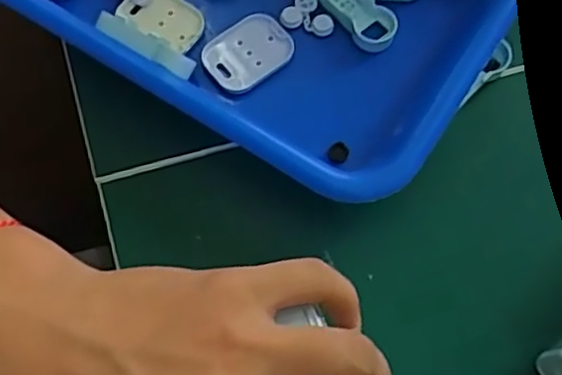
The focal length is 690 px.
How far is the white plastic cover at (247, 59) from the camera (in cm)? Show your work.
Edges: (211, 78), (283, 28)
Physical size ≈ 4.0 cm
Size in the image = √((283 − 211)² + (78 − 28)²) = 88 px
Depth = focal length × physical size ÷ size in the image = 690 × 4.0 ÷ 88 = 31.4 cm
